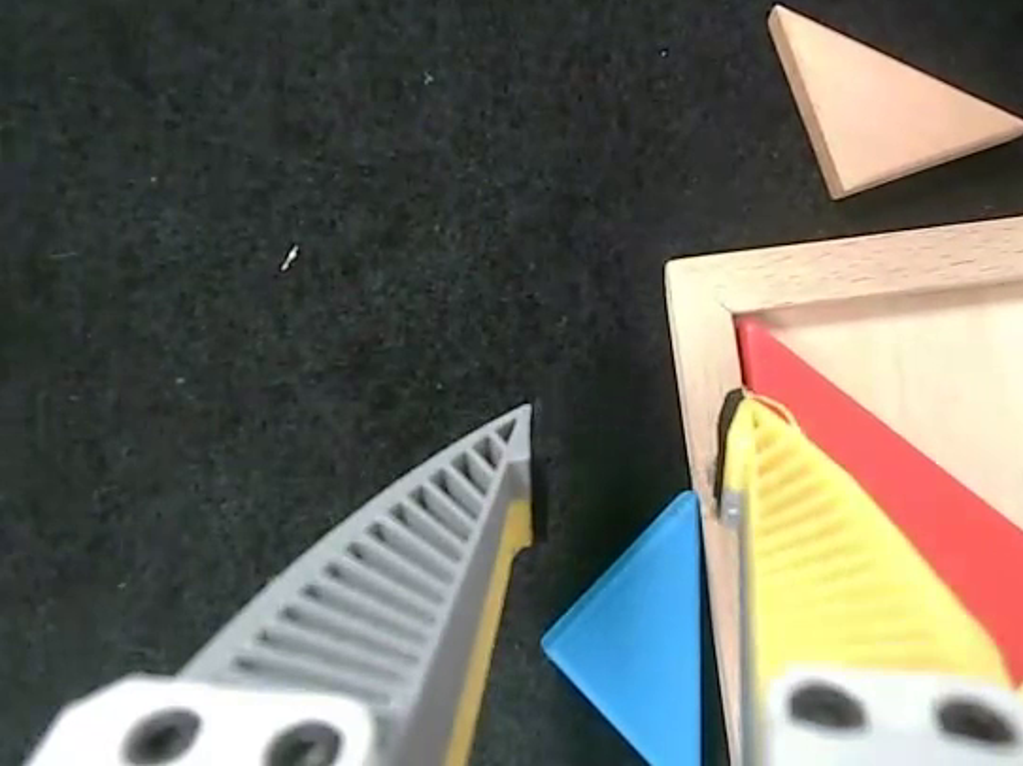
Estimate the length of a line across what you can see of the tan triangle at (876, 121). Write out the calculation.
Actual span ~ 2.6 cm
Edge pixels: (841, 197), (904, 62)
Span in the image = sqrt((904 - 841)**2 + (197 - 62)**2) = 149 px
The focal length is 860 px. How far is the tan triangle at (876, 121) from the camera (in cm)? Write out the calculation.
Distance from the camera = focal length * actual span / span in the image = 860 * 2.6 / 149 = 15.0 cm
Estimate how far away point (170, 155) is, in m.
0.153
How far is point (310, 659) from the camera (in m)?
0.081
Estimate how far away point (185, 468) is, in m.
0.146
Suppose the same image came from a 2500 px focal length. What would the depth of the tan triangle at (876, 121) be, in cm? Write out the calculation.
Distance from the camera = focal length * actual span / span in the image = 2500 * 2.6 / 149 = 43.6 cm
